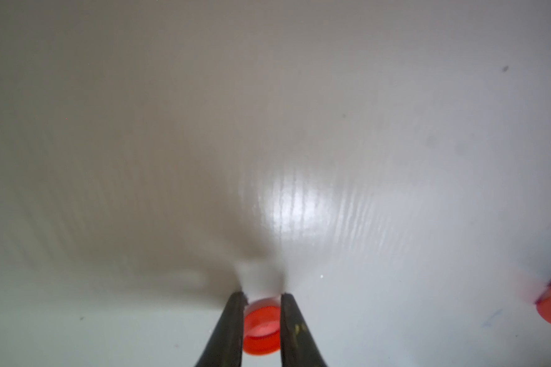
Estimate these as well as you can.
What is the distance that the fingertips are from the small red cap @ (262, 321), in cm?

0.8 centimeters in a straight line.

